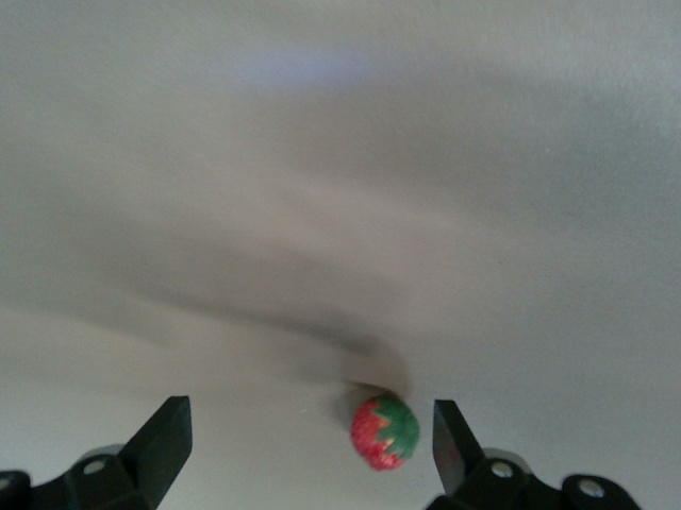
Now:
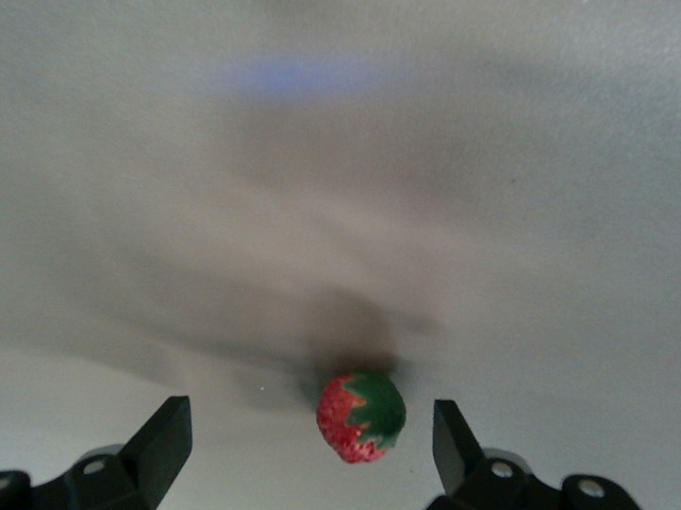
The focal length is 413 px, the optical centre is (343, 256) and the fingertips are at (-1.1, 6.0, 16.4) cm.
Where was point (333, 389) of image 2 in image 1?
[364, 413]
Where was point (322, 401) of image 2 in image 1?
[355, 422]
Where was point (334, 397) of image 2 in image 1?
[365, 419]
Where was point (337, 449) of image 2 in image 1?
[368, 460]
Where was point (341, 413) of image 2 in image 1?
[370, 432]
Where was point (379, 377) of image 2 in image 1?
[398, 402]
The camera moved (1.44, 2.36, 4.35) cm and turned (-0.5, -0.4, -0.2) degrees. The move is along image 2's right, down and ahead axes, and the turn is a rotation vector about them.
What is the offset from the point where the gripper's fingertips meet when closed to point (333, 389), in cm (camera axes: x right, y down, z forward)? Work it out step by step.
In image 1: (364, 413)
Lens distortion: small
With the camera's turn undone = (364, 413) rotated by (0.5, 0.4, 0.2) degrees = (366, 409)
Shift in x = 366 - 333 = 33 px
Pixels from centre = 366 - 343 = 23 px
Depth = (focal length * move right - pixels from centre * move ahead) / shift = (413 * 1.44 - 23 * 4.35) / 33 = (594.72 - 100.05) / 33 = 494.67 / 33 = 15.0 cm
Right of the camera = (x - centre x) * depth / focal length = (333 - 343) * 15.0 / 413 = -0.4 cm
Down from the camera = (y - centre y) * depth / focal length = (389 - 256) * 15.0 / 413 = 4.8 cm
From the fingertips = (right, down, depth) - fingertips = (-0.4, 4.8, 15.0) - (-1.1, 6.0, 16.4) = (0.7, -1.2, -1.4) cm
Between the fingers? maybe
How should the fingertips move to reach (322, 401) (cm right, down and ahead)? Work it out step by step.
In image 1: (355, 422)
Lens distortion: small
With the camera's turn undone = (355, 422) rotated by (0.5, 0.4, 0.2) degrees = (357, 418)
Shift in x = 357 - 322 = 35 px
Pixels from centre = 357 - 343 = 14 px
Depth = (focal length * move right - pixels from centre * move ahead) / shift = (413 * 1.44 - 14 * 4.35) / 35 = (594.72 - 60.9) / 35 = 533.82 / 35 = 15.3 cm
Right of the camera = (x - centre x) * depth / focal length = (322 - 343) * 15.3 / 413 = -0.8 cm
Down from the camera = (y - centre y) * depth / focal length = (401 - 256) * 15.3 / 413 = 5.4 cm
From the fingertips = (right, down, depth) - fingertips = (-0.8, 5.4, 15.3) - (-1.1, 6.0, 16.4) = (0.3, -0.6, -1.1) cm
Between the fingers? yes
